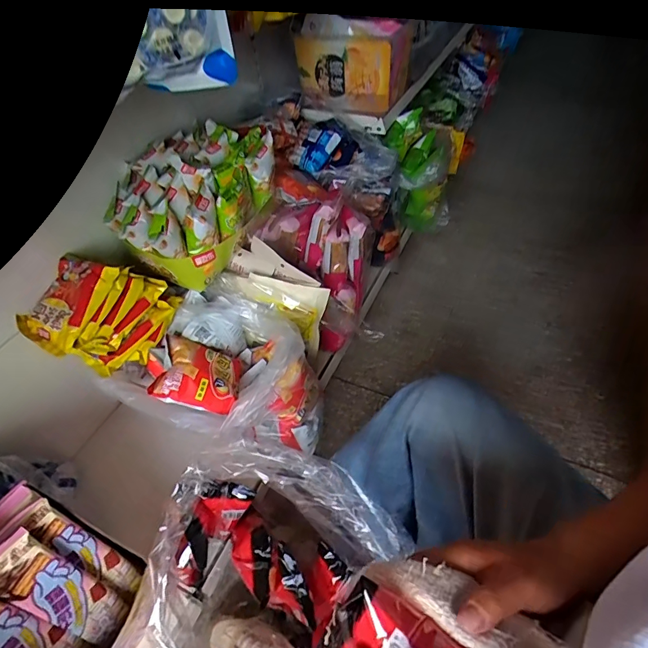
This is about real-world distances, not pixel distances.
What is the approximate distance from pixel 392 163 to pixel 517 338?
0.549 m

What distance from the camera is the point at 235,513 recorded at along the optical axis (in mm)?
607

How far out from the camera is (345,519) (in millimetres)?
515

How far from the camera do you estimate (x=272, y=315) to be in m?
0.742

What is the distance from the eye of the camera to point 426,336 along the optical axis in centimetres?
113.6

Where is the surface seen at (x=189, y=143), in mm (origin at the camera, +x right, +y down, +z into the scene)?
(-240, -321, 765)

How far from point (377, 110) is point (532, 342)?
2.272 feet

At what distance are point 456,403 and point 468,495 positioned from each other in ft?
0.346

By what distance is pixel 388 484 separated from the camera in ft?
1.837

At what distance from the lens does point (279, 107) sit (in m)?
0.968

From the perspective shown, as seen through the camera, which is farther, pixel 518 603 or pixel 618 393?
pixel 618 393

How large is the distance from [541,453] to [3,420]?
86.0 centimetres

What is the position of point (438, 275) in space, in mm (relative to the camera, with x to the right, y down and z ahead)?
(344, -146, 1285)

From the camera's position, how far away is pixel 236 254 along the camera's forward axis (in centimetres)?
78.6

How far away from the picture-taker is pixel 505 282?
50.11 inches

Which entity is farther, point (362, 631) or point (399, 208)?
point (399, 208)

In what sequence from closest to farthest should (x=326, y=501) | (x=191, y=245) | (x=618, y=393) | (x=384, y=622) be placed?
1. (x=384, y=622)
2. (x=326, y=501)
3. (x=191, y=245)
4. (x=618, y=393)

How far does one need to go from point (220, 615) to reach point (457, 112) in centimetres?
192.7

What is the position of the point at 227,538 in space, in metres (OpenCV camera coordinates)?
(-0.149, 0.333, 0.665)

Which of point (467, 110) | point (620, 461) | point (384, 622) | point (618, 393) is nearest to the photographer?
point (384, 622)

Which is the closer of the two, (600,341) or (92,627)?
(92,627)

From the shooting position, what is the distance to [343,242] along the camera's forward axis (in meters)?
0.783

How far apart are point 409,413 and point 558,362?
681 millimetres
